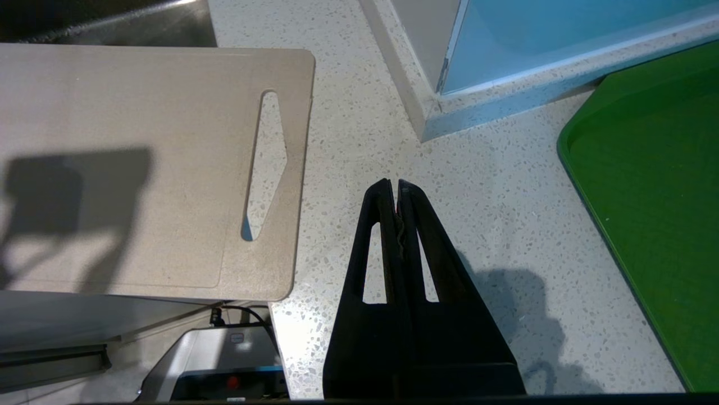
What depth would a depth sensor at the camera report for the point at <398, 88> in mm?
363 mm
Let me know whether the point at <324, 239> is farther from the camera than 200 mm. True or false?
true
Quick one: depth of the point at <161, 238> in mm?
319 mm
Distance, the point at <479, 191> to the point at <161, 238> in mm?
293 mm
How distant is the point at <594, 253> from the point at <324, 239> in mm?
238 mm
